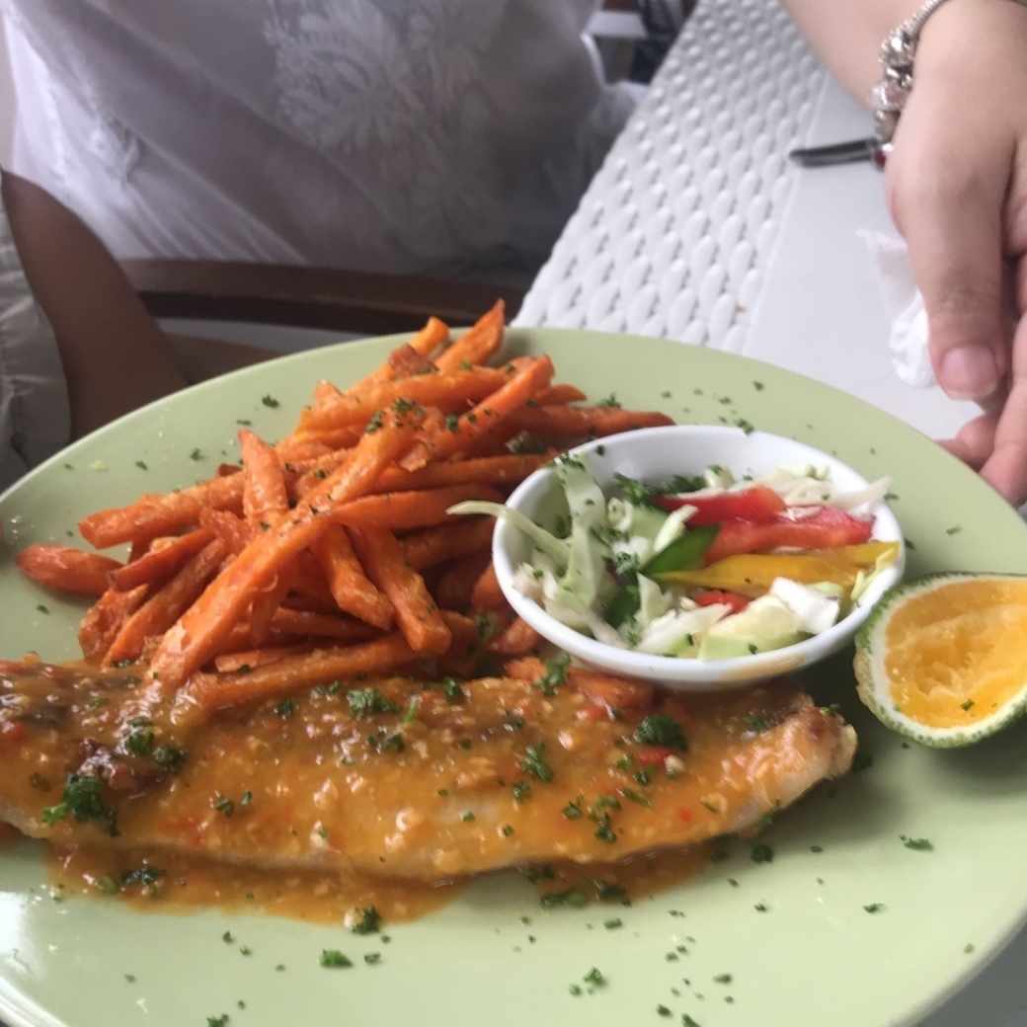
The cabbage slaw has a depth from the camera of 399 mm.
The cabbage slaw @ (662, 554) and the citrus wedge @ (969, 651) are 73 mm apart.
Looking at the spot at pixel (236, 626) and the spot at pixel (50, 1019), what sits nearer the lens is the spot at pixel (50, 1019).
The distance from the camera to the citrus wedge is 369 mm.
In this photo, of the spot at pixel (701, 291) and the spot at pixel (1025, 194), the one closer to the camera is the spot at pixel (1025, 194).
